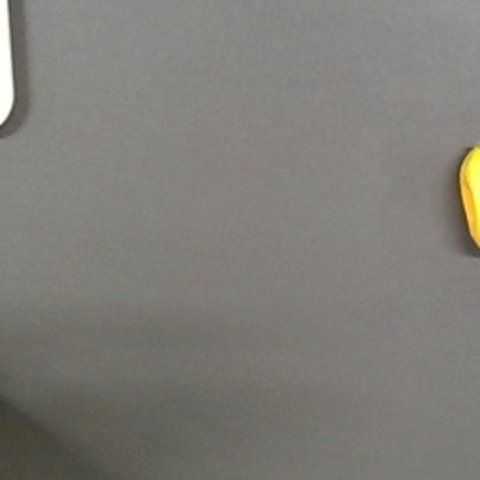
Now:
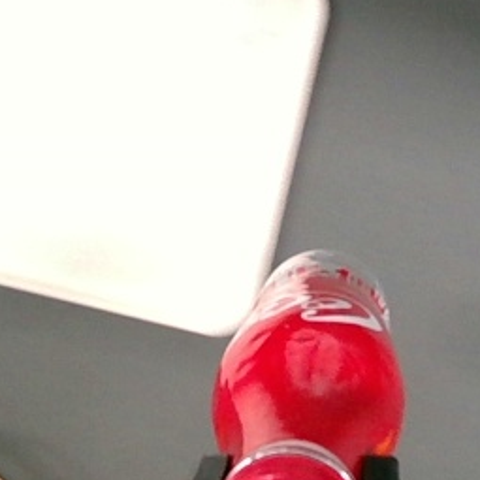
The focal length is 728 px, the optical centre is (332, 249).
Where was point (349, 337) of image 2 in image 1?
moved
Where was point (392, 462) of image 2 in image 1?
on the gripper
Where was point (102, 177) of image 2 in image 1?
out of view
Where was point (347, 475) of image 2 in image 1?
moved
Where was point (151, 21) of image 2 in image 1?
out of view
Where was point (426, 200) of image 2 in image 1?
out of view
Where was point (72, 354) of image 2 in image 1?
out of view
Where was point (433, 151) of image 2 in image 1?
out of view
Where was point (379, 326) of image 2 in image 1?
moved
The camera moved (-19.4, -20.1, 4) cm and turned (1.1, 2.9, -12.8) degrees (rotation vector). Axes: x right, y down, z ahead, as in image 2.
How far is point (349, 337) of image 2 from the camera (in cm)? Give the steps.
Same point in image 1: it moved, so can't triangulate
Estimated depth ≈ 17.0 cm
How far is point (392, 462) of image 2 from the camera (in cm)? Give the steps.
Same point in image 1: it moves with the camera, so can't triangulate
Estimated depth ≈ 14.5 cm
